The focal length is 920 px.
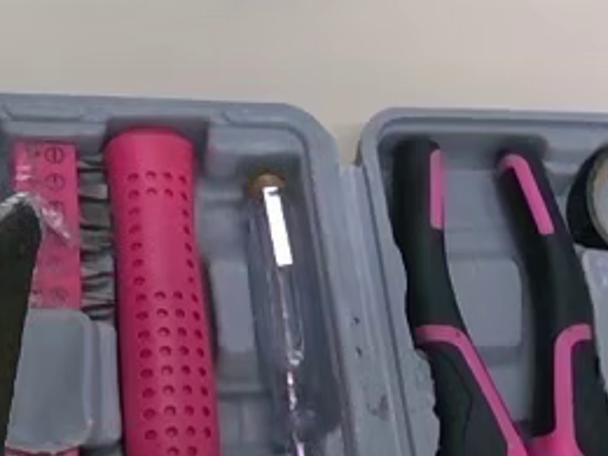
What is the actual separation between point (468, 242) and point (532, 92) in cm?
7.5

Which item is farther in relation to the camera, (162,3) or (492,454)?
(162,3)

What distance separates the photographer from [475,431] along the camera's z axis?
0.23 meters

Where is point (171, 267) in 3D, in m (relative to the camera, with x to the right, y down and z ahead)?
(-0.033, 0.010, 0.229)

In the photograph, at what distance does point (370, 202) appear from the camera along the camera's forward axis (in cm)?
25.1

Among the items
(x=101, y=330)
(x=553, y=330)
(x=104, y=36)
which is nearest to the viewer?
(x=101, y=330)

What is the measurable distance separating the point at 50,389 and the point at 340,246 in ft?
0.27

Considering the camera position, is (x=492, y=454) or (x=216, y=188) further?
(x=216, y=188)

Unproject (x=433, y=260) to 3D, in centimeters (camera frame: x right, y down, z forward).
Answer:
(3.5, 0.9, 24.8)

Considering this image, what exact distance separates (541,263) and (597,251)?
0.02m

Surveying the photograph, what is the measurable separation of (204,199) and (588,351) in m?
0.11

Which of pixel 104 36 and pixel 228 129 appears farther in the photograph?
pixel 104 36

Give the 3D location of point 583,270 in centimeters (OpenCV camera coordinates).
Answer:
(7.9, 1.2, 26.2)

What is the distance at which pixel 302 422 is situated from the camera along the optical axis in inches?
8.86

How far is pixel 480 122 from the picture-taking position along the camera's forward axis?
0.27m

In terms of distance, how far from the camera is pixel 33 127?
24.0 centimetres

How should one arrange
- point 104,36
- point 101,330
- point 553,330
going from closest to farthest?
point 101,330, point 553,330, point 104,36

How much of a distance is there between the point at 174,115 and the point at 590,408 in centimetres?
13.3

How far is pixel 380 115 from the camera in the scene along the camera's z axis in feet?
0.86

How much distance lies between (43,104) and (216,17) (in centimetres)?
7.4

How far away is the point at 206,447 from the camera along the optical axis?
0.21 metres

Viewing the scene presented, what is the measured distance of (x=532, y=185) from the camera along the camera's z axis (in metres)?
0.27

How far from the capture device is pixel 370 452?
218 millimetres
